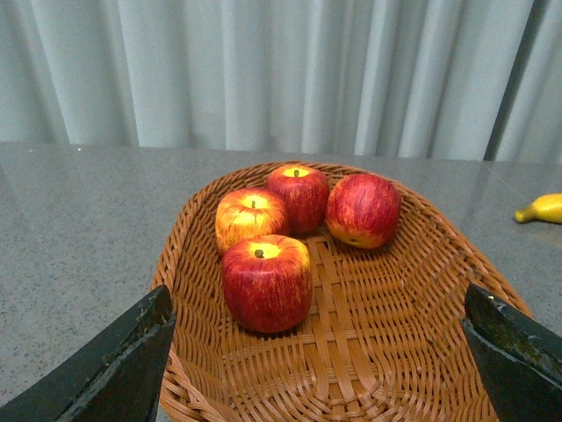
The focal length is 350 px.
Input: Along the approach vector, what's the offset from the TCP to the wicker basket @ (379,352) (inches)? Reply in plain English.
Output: I'd say 3.6 inches.
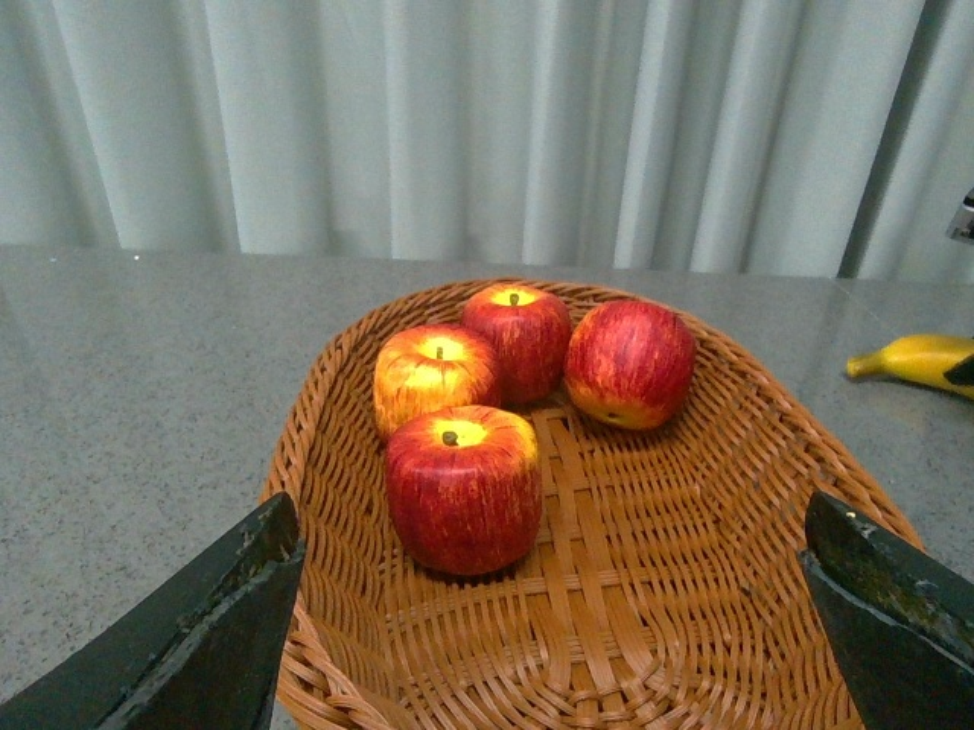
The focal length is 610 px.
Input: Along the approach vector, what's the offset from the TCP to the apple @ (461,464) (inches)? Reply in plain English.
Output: I'd say 4.3 inches.
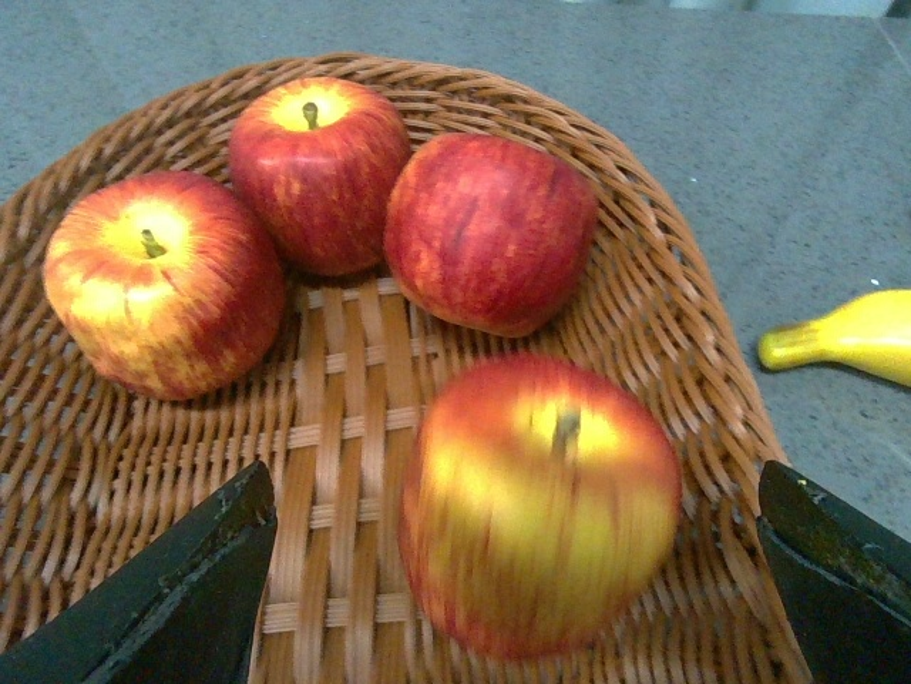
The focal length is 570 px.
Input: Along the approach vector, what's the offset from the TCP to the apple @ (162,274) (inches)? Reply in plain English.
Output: I'd say 3.0 inches.
